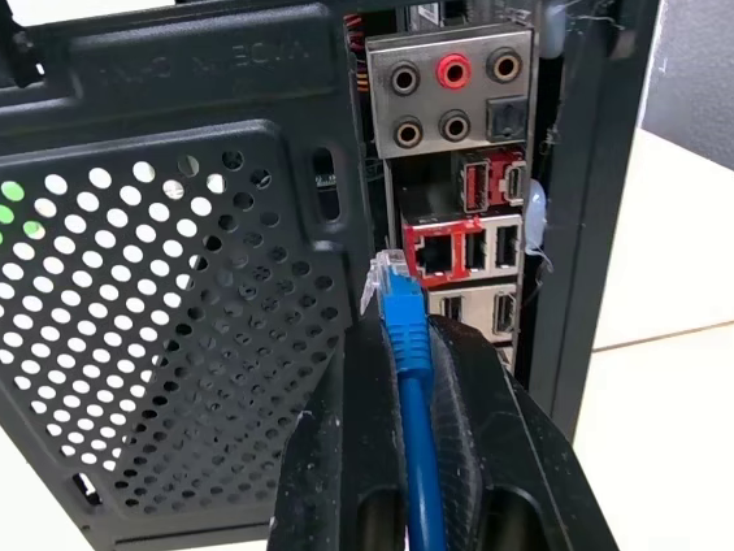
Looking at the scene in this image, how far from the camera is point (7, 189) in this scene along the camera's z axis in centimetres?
12.0

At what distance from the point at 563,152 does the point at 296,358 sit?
96 mm

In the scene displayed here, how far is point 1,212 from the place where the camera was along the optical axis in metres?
0.123

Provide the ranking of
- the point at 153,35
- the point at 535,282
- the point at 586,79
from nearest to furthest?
the point at 153,35 → the point at 586,79 → the point at 535,282

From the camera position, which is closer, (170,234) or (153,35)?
(153,35)

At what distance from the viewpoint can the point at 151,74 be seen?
109mm

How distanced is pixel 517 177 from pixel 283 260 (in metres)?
0.066

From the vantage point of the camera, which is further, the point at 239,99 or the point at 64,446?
the point at 64,446

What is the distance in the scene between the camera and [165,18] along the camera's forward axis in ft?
0.341

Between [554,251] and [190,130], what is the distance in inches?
4.18

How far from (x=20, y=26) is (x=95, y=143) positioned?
2.6 cm

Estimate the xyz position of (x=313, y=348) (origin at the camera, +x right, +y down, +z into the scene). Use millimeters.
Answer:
(-16, 22, 156)

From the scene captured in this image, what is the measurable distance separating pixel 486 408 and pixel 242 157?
0.084 metres

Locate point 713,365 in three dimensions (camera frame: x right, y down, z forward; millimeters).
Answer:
(183, 48, 273)

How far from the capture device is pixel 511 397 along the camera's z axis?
0.225 ft

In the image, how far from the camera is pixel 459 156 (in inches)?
5.37

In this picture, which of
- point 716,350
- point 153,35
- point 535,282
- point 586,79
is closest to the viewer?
point 153,35

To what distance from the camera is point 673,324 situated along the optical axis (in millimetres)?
296

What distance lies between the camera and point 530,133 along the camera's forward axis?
5.20 inches

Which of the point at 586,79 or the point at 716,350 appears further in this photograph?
the point at 716,350

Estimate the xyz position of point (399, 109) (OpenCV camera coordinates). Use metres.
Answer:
(0.008, -0.039, 0.123)

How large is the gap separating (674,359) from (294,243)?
0.240 metres

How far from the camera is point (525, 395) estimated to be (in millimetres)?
69
